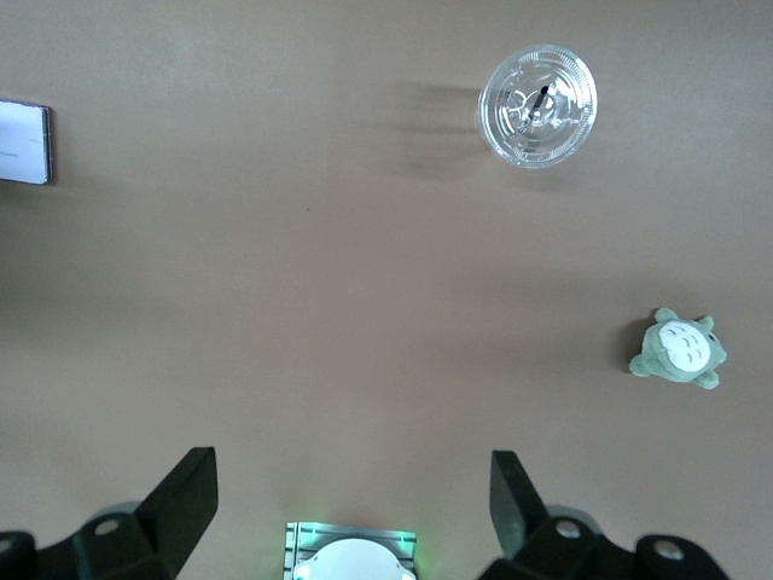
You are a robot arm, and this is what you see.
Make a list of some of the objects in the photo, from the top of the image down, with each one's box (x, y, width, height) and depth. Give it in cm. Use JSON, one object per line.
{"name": "clear glass cup", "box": [476, 45, 122, 124], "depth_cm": 38.9}
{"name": "green plush toy", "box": [629, 308, 98, 81], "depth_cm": 55.1}

